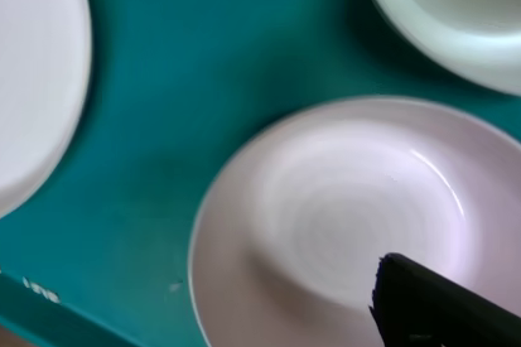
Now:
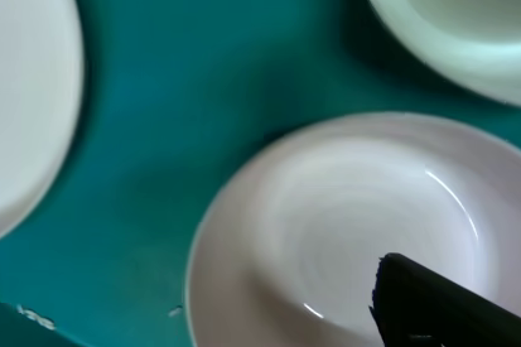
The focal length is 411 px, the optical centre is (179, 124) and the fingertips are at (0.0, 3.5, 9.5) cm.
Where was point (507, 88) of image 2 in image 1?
[500, 77]
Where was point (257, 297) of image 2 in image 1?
[256, 273]
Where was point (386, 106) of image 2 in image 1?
[383, 91]
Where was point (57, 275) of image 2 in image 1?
[62, 251]
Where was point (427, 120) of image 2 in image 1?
[420, 105]
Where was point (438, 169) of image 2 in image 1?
[429, 153]
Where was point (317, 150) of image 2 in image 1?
[314, 132]
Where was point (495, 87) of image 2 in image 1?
[488, 75]
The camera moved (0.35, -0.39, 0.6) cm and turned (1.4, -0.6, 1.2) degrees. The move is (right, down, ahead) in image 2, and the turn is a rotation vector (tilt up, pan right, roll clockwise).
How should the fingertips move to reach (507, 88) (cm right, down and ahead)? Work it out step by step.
Match in image 1: (500, 77)
Lens distortion: small
With the camera's turn undone = (500, 77) rotated by (-1.4, 0.6, -1.2) degrees = (505, 80)
Shift in y = 80 - 88 = -8 px, too small to triangulate
Estimated depth ≈ 14.4 cm
Right of the camera ≈ 11.7 cm
Down from the camera ≈ -1.3 cm
Offset = (right, down, depth) - fingertips = (11.7, -1.3, 14.4) - (0.0, 3.5, 9.5) = (11.7, -4.8, 4.9) cm
If I closed now, would that point be between the fingertips? no
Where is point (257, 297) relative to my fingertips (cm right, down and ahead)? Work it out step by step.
Match in image 1: (256, 273)
Lens distortion: small
With the camera's turn undone = (256, 273) rotated by (-1.4, 0.6, -1.2) degrees = (264, 283)
Shift in y = 283 - 297 = -14 px
Pixels from centre = 283 - 124 = 159 px
Depth = (focal length * move down - pixels from centre * move ahead) / shift = (411 * (-0.39) - 159 * 0.6) / (-14) = (-160.29 - 95.4) / (-14) = -255.69 / (-14) = 18.3 cm
Right of the camera = (x - centre x) * depth / focal length = (257 - 179) * 18.3 / 411 = 3.5 cm
Down from the camera = (y - centre y) * depth / focal length = (297 - 124) * 18.3 / 411 = 7.7 cm
Offset = (right, down, depth) - fingertips = (3.5, 7.7, 18.3) - (0.0, 3.5, 9.5) = (3.5, 4.2, 8.8) cm
If I closed now, would that point be between the fingertips? no
